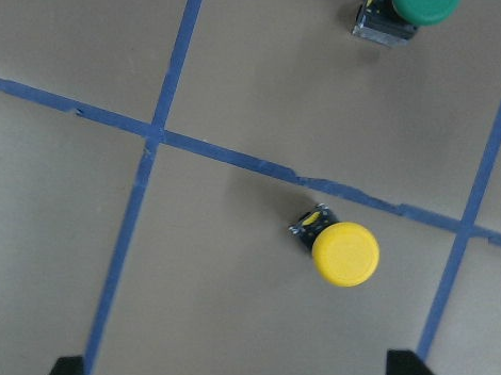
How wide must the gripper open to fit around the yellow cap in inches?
around 1.5 inches
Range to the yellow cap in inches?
around 11.3 inches
